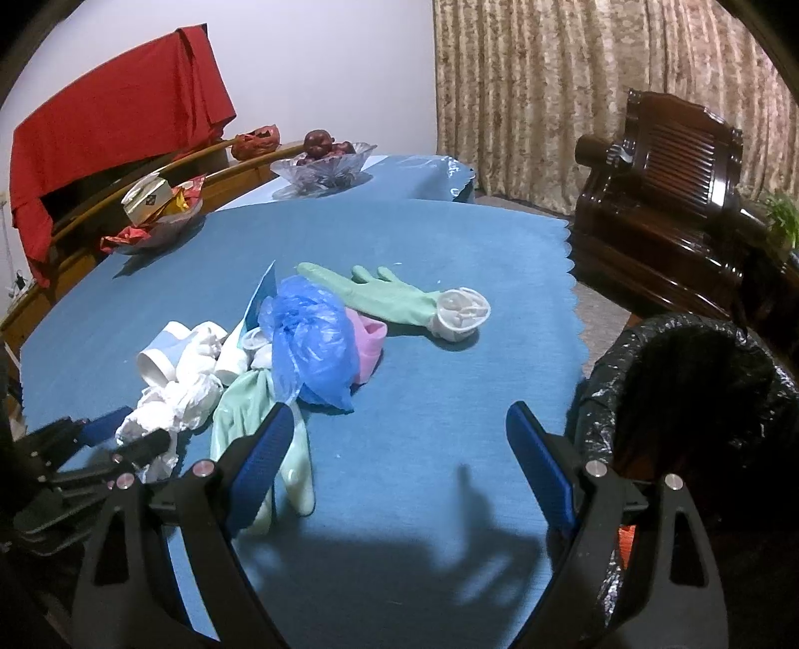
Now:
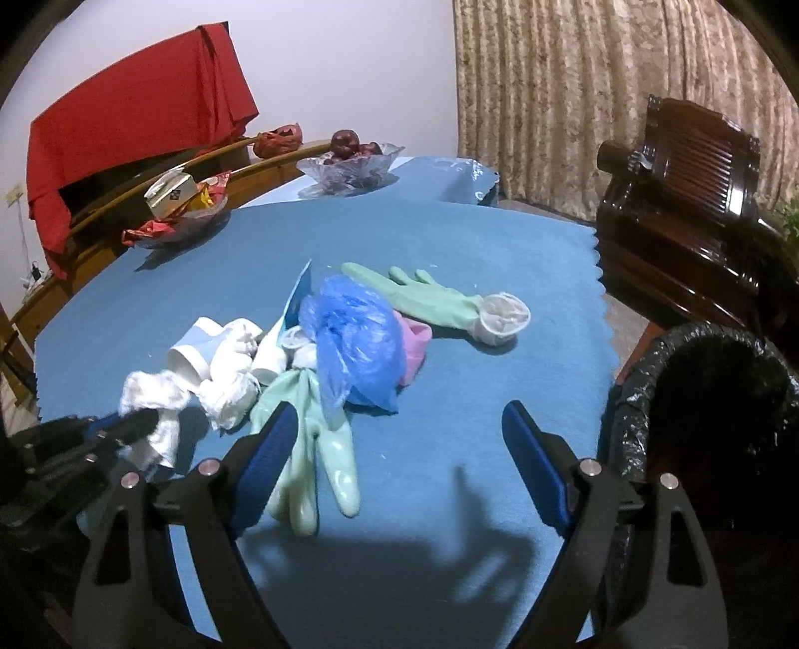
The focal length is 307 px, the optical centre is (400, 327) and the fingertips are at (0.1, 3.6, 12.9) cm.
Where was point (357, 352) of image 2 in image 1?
[308, 352]
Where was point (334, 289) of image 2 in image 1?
[288, 290]
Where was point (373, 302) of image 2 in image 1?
[324, 301]
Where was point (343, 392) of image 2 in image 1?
[293, 391]
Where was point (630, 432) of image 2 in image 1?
[594, 429]
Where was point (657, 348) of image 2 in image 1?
[628, 341]
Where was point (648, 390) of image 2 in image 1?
[616, 384]
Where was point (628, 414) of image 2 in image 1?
[592, 410]
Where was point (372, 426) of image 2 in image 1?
[328, 425]
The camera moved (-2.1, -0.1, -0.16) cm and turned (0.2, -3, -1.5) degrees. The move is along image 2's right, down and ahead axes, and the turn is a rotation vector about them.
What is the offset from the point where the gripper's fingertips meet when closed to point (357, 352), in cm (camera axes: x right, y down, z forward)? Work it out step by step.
Same point in image 1: (308, 352)
Lens distortion: too large to triangulate
Depth by eye ≈ 18.6 cm
Right of the camera = (x - centre x) × depth / focal length = (357 - 400) × 18.6 / 307 = -2.6 cm
Down from the camera = (y - centre y) × depth / focal length = (352 - 327) × 18.6 / 307 = 1.5 cm
Offset = (right, down, depth) - fingertips = (-2.6, 1.5, 18.6) - (0.1, 3.6, 12.9) = (-2.7, -2.1, 5.7) cm
Would closing now pinch that exact spot? no
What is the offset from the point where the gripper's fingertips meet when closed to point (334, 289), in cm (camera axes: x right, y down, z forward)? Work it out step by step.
Same point in image 1: (288, 290)
Lens distortion: too large to triangulate
Depth by eye ≈ 21.3 cm
Right of the camera = (x - centre x) × depth / focal length = (334 - 400) × 21.3 / 307 = -4.6 cm
Down from the camera = (y - centre y) × depth / focal length = (289 - 327) × 21.3 / 307 = -2.6 cm
Offset = (right, down, depth) - fingertips = (-4.6, -2.6, 21.3) - (0.1, 3.6, 12.9) = (-4.7, -6.2, 8.4) cm
Would closing now pinch that exact spot? no
